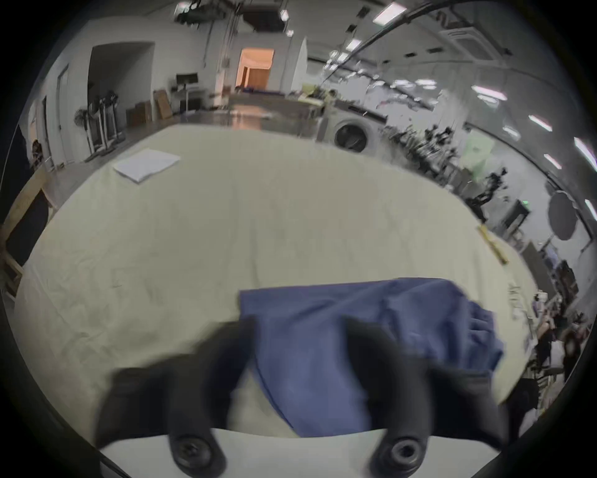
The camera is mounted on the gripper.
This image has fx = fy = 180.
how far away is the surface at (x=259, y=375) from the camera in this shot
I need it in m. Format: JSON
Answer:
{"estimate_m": 0.140}
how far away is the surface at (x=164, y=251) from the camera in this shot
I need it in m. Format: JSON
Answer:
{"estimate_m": 0.206}
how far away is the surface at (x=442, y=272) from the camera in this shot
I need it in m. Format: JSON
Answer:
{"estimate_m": 0.320}
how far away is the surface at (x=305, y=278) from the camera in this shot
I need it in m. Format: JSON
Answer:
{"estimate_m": 0.239}
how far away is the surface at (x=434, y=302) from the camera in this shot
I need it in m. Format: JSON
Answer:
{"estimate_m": 0.208}
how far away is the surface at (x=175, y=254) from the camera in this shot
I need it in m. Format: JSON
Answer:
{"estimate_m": 0.209}
